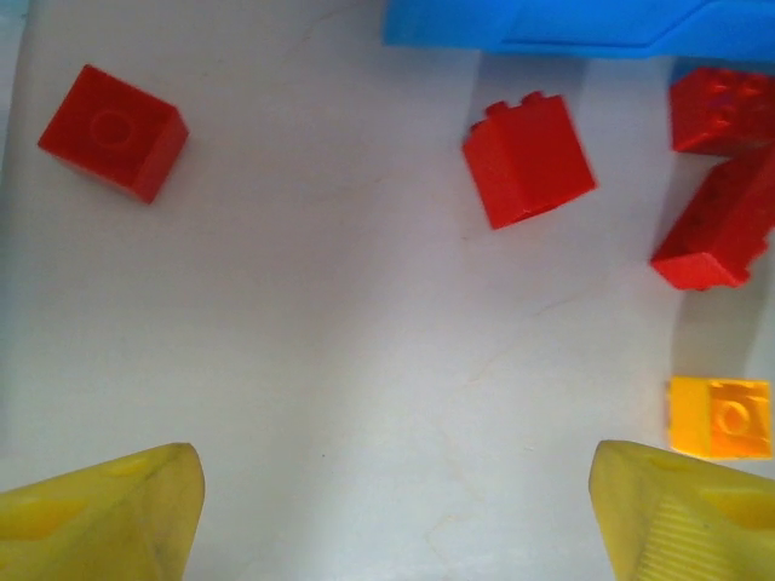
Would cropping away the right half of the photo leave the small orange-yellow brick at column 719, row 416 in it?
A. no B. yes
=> A
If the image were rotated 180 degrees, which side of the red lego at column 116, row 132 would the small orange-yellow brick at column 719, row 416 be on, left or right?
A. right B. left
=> B
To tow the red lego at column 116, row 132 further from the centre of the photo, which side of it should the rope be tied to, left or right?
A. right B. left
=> B
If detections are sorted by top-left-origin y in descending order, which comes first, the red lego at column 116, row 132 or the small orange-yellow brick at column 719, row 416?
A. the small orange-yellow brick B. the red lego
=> A
